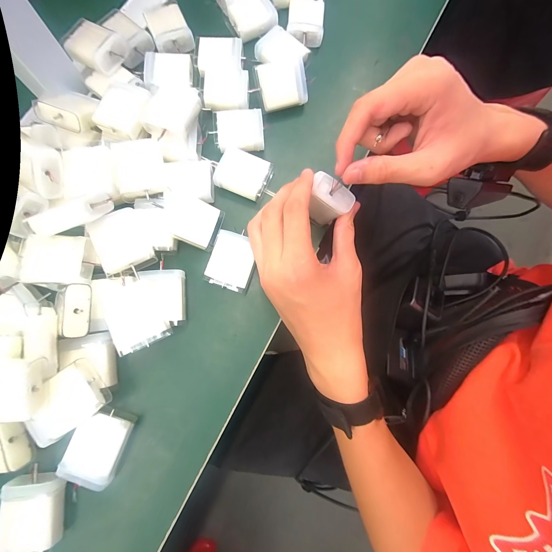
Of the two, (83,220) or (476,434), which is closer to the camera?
(83,220)

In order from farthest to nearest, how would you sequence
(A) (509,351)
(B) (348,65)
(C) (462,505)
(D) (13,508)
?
(B) (348,65) > (A) (509,351) > (C) (462,505) > (D) (13,508)

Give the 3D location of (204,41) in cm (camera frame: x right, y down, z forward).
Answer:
(-7.9, -26.0, 29.4)

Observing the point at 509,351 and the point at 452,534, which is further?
the point at 509,351

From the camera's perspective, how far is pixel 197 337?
9.90 inches

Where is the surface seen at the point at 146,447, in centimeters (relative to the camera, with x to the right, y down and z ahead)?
(-11.2, 14.8, 22.9)

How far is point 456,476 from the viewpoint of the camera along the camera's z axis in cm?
24.0

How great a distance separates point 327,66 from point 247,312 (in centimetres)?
30.0

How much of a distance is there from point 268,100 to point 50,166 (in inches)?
8.42

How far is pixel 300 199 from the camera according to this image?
0.197 meters

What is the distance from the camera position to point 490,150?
0.692ft

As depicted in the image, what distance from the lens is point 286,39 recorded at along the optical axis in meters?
0.295

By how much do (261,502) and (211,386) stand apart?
1.080 m

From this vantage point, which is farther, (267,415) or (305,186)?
(267,415)

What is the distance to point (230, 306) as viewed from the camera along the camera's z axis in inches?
10.09

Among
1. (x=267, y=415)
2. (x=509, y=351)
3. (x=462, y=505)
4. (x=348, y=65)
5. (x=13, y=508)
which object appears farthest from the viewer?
(x=267, y=415)

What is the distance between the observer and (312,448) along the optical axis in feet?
1.222

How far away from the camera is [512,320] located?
0.274 metres

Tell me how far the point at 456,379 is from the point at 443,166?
0.243 metres

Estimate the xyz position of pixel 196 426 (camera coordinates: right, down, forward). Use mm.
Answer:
(-70, 131, 231)

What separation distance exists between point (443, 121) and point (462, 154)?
1.15 inches

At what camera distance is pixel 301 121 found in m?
0.297

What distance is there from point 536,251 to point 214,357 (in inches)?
50.10
